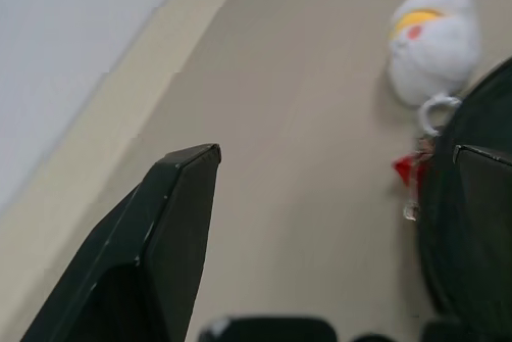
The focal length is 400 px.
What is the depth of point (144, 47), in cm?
48.2
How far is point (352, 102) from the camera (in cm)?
25.6
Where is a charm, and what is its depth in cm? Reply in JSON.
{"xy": [433, 46], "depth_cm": 21.5}
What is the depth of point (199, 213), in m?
0.09
